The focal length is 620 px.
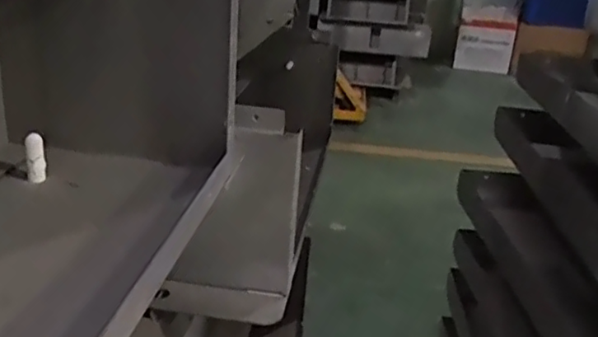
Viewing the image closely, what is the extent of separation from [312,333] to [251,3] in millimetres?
790

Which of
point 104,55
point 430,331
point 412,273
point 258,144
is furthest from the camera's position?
point 412,273

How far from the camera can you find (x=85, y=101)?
32.9 centimetres

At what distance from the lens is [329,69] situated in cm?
83.0

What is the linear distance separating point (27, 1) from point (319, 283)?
114.1 cm

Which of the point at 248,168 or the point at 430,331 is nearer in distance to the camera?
the point at 248,168

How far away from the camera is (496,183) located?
2.562 feet

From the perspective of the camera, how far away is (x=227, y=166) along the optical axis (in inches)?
12.22

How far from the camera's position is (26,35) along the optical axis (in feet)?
1.05

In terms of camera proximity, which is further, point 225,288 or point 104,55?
point 225,288

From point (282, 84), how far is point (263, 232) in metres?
0.38

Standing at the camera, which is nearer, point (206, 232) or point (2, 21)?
point (2, 21)

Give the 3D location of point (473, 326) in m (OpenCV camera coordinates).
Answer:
(0.206, 0.187, 0.736)

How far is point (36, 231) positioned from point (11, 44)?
116mm

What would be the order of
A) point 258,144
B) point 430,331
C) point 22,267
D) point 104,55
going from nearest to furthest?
point 22,267, point 104,55, point 258,144, point 430,331

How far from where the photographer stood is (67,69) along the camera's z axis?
1.066 feet

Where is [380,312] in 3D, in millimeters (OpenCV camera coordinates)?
(181, 322, 1388)

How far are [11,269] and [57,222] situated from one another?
0.129 feet

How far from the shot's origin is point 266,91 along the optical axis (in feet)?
2.71

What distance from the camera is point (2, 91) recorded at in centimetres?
33.3

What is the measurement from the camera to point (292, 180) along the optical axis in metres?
0.47

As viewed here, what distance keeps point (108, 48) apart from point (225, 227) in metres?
0.21

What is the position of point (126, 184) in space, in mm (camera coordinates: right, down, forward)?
(-86, 8, 311)
